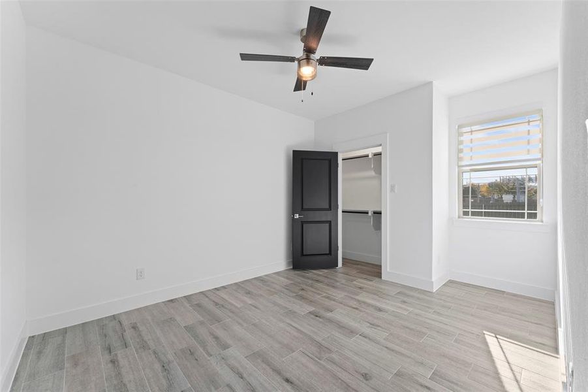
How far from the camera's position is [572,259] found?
759 millimetres

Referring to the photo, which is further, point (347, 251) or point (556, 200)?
point (347, 251)

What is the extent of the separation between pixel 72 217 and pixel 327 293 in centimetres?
304

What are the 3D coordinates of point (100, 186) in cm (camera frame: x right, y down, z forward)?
(-211, -10, 276)

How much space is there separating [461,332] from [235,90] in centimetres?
403

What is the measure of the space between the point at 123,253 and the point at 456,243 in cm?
460

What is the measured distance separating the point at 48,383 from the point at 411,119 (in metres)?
4.67

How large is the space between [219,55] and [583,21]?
302 cm

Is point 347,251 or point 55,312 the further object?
point 347,251

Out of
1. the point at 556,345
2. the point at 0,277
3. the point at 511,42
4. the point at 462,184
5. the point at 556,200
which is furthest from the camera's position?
the point at 462,184

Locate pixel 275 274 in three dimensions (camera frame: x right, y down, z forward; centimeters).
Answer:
(-32, 132, 428)

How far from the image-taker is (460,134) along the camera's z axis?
13.0 ft

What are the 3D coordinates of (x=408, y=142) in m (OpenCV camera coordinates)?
(1.70, -0.79, 3.75)

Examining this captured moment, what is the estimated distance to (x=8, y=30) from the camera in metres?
1.93

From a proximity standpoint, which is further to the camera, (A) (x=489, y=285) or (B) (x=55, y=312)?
(A) (x=489, y=285)

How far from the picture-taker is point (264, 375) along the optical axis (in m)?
1.86

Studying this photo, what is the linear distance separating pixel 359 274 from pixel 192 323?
2706 millimetres

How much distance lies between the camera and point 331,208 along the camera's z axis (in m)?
4.71

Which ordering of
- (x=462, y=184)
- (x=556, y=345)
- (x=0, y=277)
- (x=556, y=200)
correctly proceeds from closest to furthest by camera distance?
(x=0, y=277), (x=556, y=345), (x=556, y=200), (x=462, y=184)

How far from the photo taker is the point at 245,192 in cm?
406

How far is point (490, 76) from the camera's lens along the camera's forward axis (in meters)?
3.31

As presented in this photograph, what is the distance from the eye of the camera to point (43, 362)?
2002mm

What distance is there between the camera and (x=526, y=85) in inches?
132
